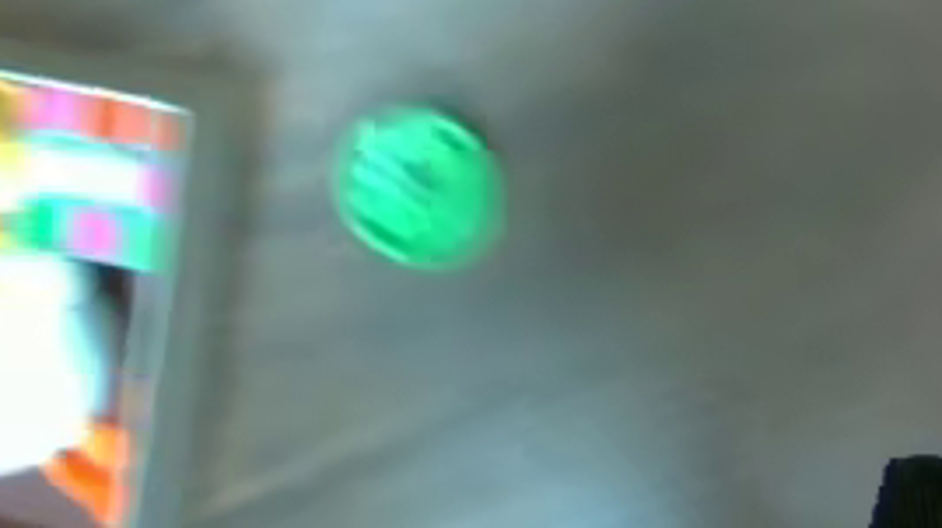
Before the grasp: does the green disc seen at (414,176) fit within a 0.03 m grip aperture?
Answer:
No.
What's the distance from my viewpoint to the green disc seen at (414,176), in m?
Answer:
0.375 m.
